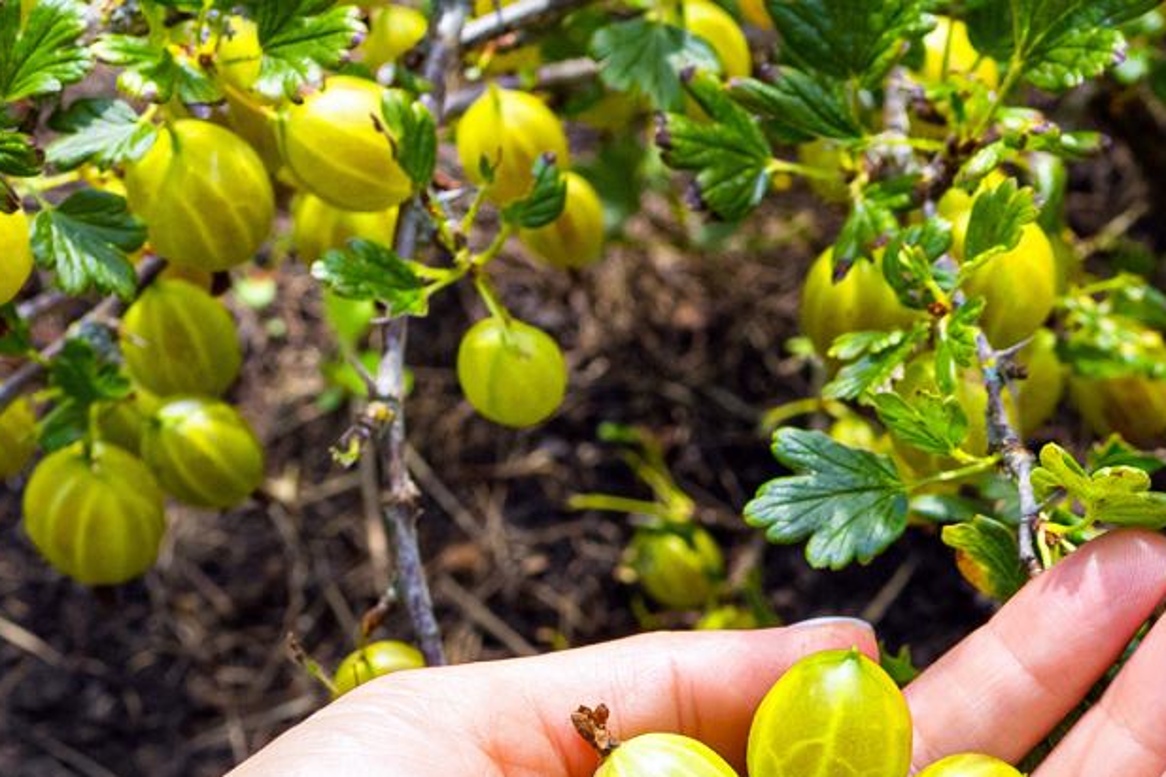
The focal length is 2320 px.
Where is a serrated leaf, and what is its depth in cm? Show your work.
Location: (828, 500)
Edge pixels: (768, 481), (904, 528)
Size in pixels = √((904 - 768)² + (528 - 481)²) = 144 px
Physical size ≈ 2.4 cm
Distance = focal length × physical size / size in pixels = 2320 × 2.4 / 144 = 38.7 cm
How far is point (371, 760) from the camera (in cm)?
36.6
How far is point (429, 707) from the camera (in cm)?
38.1
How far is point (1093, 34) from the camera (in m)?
0.382
